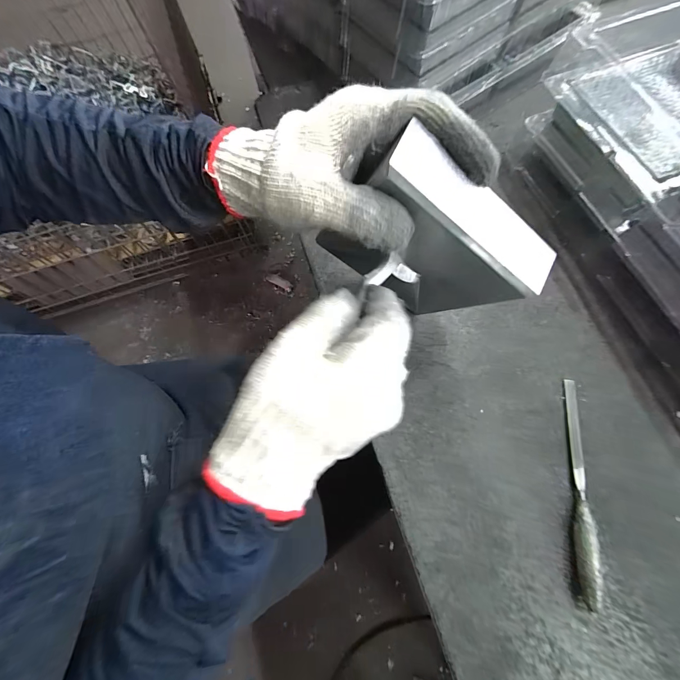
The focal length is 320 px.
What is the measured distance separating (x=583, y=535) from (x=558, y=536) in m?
0.018

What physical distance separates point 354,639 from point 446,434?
3.012 ft

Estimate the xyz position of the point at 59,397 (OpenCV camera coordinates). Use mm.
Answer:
(-174, 36, 197)

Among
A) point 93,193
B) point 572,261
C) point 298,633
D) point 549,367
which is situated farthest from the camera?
point 298,633

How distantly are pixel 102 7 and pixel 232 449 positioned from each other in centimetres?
171.7

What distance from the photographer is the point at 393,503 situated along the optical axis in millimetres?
277

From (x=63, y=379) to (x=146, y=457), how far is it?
97mm

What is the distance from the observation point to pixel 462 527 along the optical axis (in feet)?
0.878

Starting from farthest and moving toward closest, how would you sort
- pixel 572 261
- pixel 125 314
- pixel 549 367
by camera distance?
pixel 125 314 → pixel 572 261 → pixel 549 367

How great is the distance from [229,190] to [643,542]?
0.425 metres

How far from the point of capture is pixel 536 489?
27.6 cm

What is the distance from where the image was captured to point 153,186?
9.56 inches

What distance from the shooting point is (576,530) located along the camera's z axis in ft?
0.849

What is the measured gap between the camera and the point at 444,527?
0.879 ft

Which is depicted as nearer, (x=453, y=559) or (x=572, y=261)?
(x=453, y=559)

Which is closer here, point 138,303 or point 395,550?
point 395,550

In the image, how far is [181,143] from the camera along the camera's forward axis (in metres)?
0.219

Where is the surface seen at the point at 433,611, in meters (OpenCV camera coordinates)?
(0.073, 0.212, 0.249)

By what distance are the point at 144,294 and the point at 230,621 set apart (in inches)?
46.41

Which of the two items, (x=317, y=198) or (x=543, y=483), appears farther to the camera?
(x=543, y=483)

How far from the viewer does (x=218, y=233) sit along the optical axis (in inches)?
39.97

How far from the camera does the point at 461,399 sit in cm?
30.1

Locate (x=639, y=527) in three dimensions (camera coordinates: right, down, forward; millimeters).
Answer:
(248, 155, 264)
